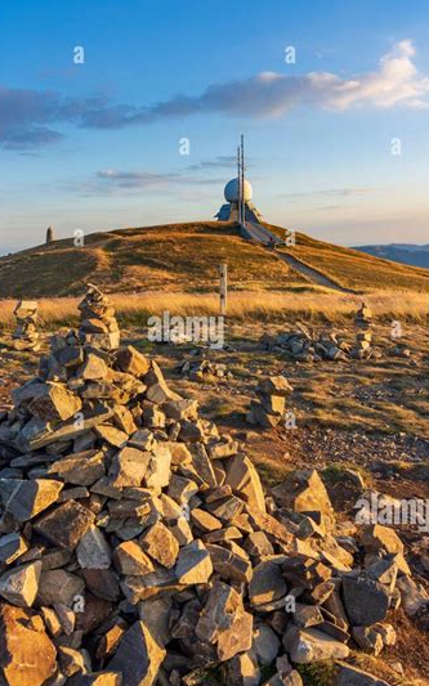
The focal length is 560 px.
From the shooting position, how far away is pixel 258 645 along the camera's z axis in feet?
16.3

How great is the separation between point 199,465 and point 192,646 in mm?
2094

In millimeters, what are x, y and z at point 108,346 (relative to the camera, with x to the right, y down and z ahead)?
(-1361, 51, 7172)

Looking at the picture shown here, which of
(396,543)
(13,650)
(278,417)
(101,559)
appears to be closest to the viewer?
(13,650)

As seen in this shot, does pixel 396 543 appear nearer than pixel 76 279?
Yes

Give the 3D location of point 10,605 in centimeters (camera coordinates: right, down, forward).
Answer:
(-169, 218, 452)

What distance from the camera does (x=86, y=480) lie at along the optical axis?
533cm

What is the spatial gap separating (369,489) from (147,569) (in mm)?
4826

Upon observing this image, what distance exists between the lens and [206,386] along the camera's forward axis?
1364 cm

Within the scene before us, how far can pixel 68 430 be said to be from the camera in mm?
5809

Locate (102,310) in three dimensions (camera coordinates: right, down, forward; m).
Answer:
(-1.51, -0.43, 7.51)

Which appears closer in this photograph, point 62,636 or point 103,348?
point 62,636

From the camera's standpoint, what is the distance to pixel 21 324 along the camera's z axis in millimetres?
18642

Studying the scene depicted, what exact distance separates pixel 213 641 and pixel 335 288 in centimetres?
4688

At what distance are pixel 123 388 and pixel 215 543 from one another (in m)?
2.08

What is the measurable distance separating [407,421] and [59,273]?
147 ft

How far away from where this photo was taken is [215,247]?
6219cm

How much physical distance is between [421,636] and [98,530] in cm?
347

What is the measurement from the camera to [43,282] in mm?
49127

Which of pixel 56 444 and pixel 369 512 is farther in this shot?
pixel 369 512

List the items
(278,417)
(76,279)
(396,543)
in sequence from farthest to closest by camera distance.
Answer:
(76,279), (278,417), (396,543)

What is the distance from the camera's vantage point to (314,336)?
1971 cm

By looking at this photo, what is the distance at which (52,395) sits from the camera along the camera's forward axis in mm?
5794
